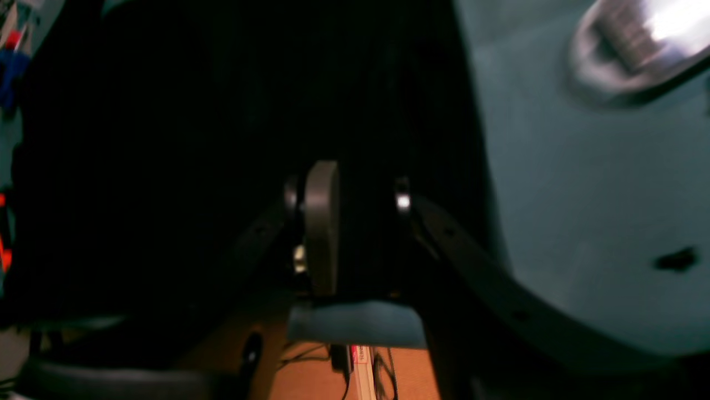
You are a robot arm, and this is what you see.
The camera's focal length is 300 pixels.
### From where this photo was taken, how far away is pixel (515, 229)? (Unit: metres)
0.166 m

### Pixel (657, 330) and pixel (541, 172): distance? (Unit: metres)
0.089 m

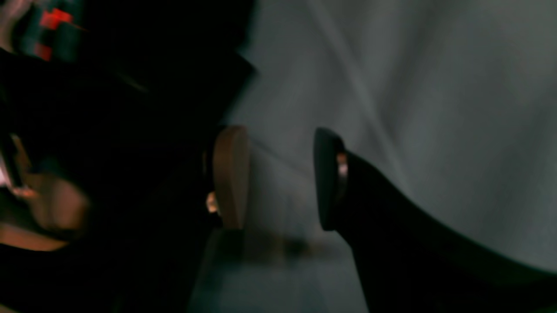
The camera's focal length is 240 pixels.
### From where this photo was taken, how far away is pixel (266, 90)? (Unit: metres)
0.190 m

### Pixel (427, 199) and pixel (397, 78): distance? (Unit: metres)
0.078 m

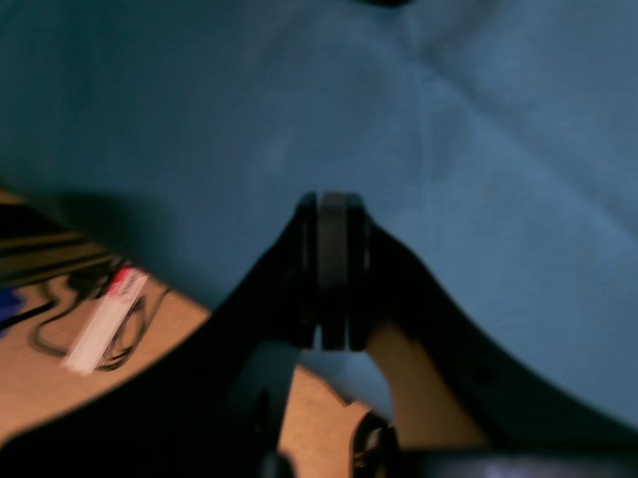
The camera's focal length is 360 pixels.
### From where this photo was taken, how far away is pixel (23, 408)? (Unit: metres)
0.867 m

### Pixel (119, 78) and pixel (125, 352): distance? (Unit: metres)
0.858 m

